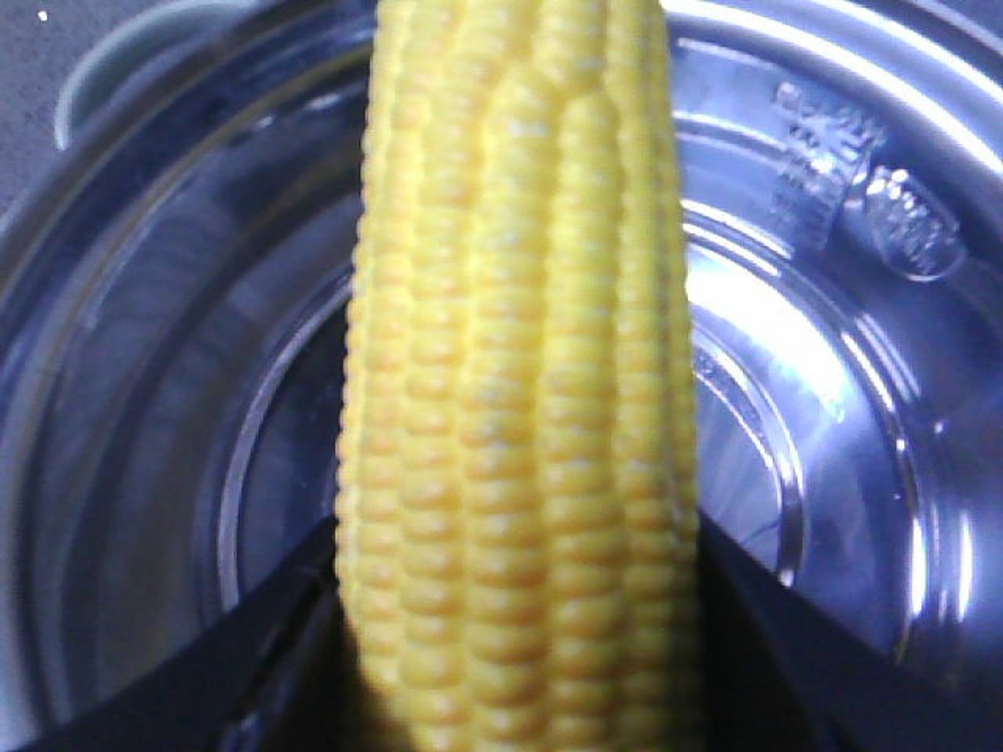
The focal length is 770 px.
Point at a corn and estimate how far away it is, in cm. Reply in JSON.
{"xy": [516, 390], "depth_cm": 8.6}
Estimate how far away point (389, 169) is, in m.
0.095
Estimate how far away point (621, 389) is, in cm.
8.9
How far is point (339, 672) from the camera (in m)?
0.090
